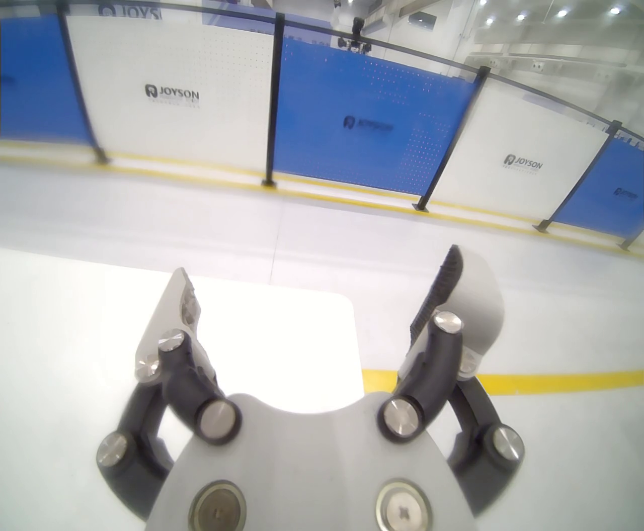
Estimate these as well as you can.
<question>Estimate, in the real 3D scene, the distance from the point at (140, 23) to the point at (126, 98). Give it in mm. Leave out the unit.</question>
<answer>533</answer>
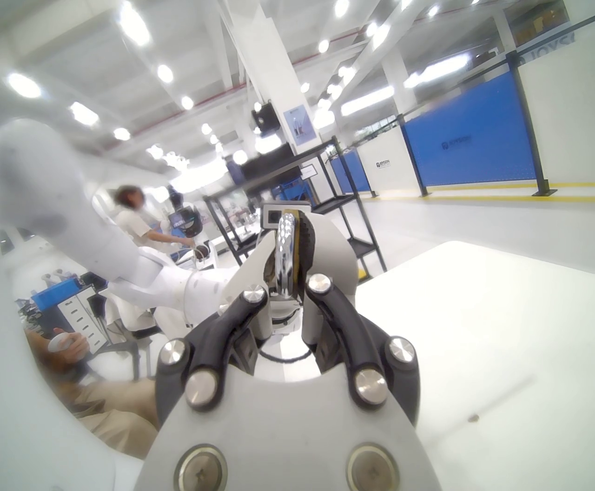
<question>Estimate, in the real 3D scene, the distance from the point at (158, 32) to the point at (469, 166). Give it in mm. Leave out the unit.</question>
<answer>4359</answer>
